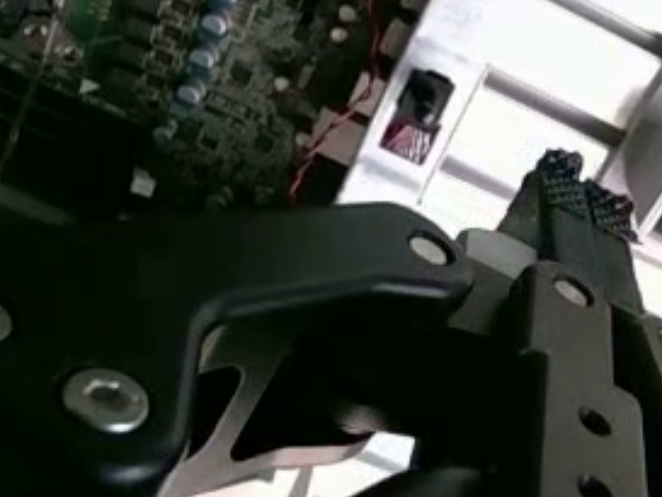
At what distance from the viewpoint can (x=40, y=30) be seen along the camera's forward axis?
14.19 inches

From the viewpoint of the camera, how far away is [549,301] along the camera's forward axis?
112 mm

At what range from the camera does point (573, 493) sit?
0.259 feet

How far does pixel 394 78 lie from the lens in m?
0.194

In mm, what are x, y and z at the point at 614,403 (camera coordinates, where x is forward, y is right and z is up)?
(95, 29, -16)

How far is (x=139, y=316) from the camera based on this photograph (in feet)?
0.283

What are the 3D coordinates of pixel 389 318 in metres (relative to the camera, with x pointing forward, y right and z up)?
(0.109, 0.007, -0.008)

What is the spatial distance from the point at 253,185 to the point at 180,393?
1.001 feet

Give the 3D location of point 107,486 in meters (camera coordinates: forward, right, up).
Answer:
(0.071, -0.016, -0.017)

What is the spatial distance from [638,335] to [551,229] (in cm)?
2.7

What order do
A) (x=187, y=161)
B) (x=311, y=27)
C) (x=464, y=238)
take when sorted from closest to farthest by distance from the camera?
(x=464, y=238) → (x=311, y=27) → (x=187, y=161)

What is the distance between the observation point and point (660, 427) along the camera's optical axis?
0.347ft

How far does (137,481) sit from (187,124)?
0.309 meters

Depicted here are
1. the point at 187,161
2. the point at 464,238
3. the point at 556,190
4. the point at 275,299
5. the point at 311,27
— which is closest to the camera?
the point at 275,299

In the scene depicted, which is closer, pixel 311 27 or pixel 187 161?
pixel 311 27

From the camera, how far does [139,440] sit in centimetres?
7.4

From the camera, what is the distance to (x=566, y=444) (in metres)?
0.085

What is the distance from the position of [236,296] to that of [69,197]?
31.8 centimetres

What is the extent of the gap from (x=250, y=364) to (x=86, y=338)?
0.021m

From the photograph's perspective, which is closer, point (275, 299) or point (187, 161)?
point (275, 299)

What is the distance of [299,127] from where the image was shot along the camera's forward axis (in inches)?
14.37

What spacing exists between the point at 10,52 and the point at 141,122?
0.050 m
